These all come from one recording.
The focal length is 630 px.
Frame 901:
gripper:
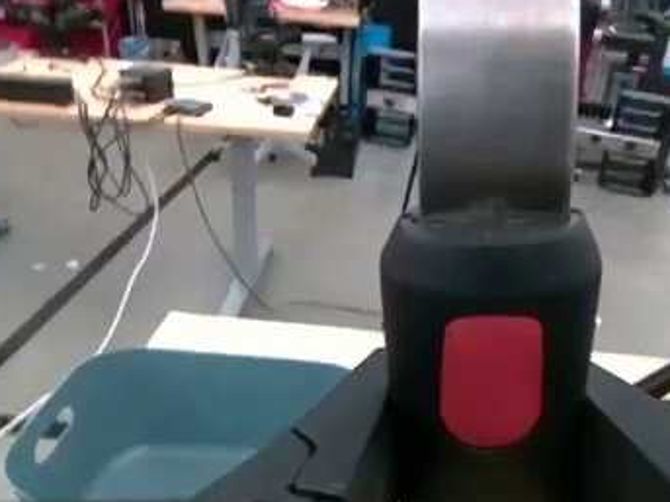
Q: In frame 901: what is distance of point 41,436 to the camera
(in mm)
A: 566
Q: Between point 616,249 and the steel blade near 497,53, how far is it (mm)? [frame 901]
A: 3253
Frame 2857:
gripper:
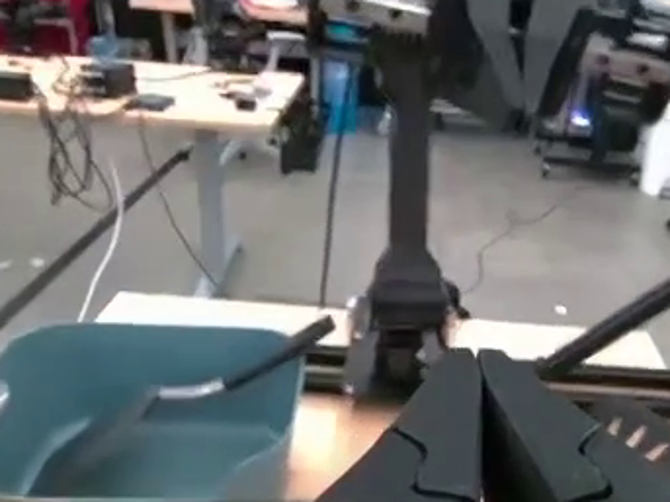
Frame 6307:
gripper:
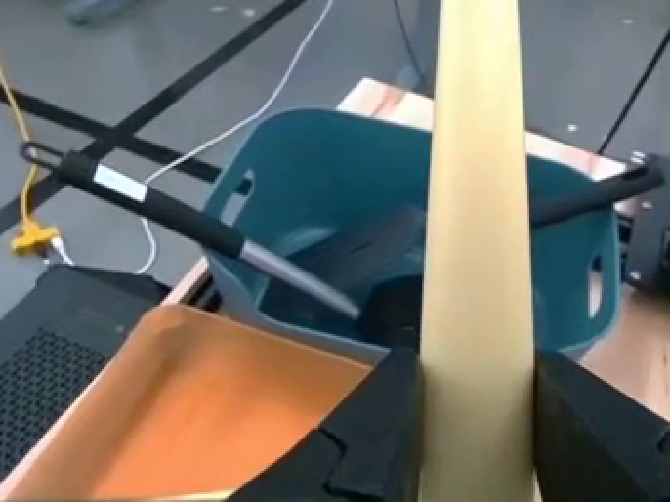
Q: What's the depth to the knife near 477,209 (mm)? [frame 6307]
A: 108
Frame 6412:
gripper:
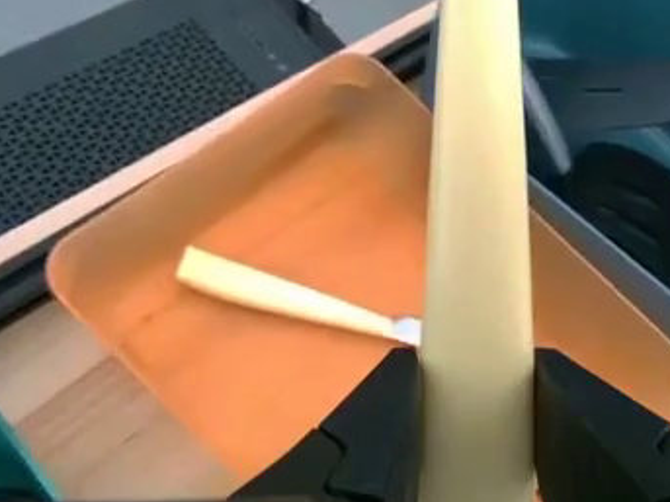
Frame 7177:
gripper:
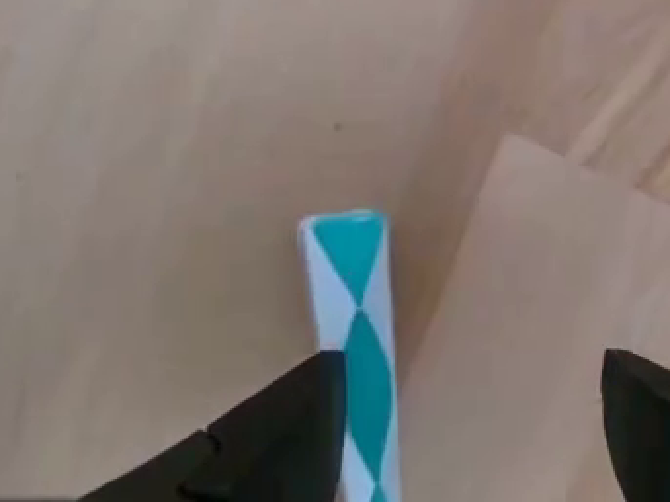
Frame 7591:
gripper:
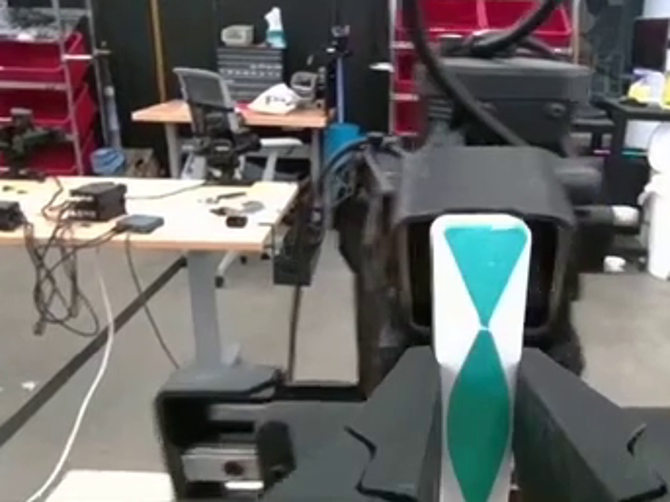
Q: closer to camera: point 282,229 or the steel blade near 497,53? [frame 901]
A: steel blade near 497,53
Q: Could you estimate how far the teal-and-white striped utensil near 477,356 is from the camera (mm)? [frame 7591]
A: 96
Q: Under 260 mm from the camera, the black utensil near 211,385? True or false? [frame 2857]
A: False
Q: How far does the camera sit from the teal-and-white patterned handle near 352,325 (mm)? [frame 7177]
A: 118
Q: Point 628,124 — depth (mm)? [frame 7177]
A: 124
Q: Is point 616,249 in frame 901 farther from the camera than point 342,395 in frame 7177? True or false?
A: True
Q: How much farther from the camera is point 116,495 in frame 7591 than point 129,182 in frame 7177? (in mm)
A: 676
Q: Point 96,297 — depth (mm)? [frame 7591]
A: 3402
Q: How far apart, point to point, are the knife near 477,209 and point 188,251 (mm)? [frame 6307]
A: 1666
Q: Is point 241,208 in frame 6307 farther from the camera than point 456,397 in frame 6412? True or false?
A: True
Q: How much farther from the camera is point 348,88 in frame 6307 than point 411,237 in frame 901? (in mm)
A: 2262
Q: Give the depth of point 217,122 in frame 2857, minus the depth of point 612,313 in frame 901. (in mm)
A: -548
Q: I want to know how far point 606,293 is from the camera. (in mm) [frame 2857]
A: 2637
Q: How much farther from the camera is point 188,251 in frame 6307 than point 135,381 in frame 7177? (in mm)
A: 1603
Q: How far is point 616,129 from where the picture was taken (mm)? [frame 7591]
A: 3570
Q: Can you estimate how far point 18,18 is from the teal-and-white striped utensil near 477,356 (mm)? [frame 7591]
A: 5302
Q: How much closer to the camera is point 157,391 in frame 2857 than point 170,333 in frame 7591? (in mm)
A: 2477
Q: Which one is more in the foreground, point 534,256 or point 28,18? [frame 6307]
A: point 534,256
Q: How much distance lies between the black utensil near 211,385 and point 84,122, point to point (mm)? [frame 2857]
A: 1622
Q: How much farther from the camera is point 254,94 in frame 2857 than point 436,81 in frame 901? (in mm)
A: 2114
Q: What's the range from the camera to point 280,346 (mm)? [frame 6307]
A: 425
